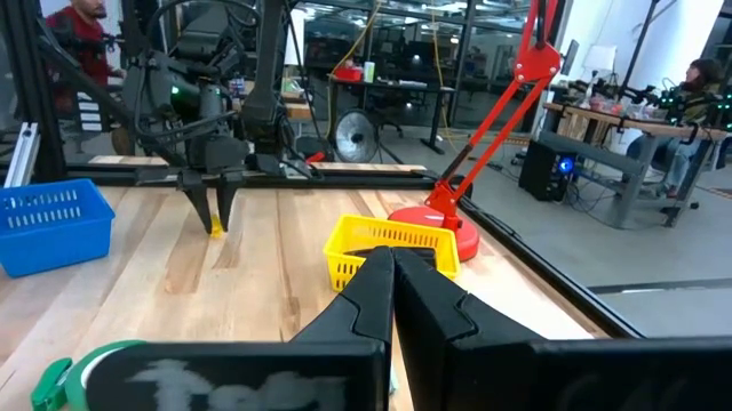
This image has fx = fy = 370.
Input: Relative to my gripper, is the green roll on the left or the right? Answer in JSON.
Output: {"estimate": "left"}
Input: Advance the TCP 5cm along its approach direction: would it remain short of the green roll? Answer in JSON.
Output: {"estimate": true}
